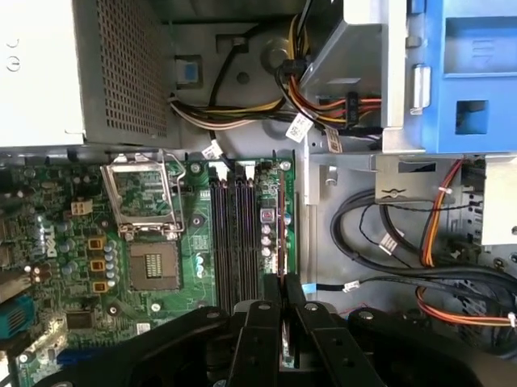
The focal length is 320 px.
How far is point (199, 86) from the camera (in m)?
0.256
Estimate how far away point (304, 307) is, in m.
0.119
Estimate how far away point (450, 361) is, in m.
0.081
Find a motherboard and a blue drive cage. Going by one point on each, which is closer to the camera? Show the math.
Motherboard: pixel (105, 278), depth ≈ 26.3 cm
Blue drive cage: pixel (467, 50), depth ≈ 10.5 cm
Depths: 10.5 < 26.3
Closer to the camera: blue drive cage
